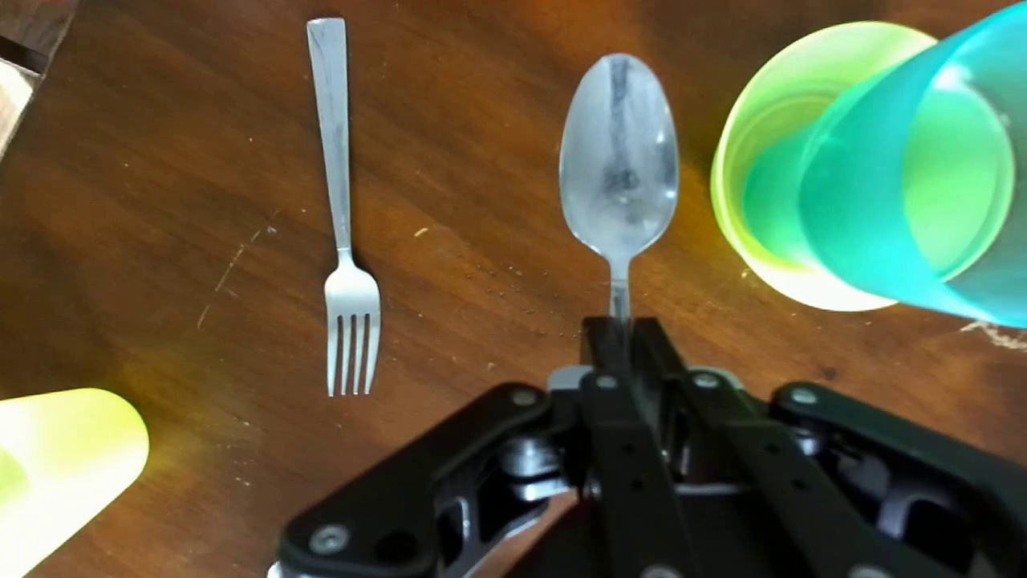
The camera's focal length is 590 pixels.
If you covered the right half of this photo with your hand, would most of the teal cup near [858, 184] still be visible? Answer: no
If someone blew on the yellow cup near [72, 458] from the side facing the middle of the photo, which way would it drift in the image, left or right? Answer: left
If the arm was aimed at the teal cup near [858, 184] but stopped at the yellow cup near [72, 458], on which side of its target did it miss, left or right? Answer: left
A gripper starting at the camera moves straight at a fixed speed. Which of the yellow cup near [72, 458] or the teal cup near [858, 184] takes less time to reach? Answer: the teal cup
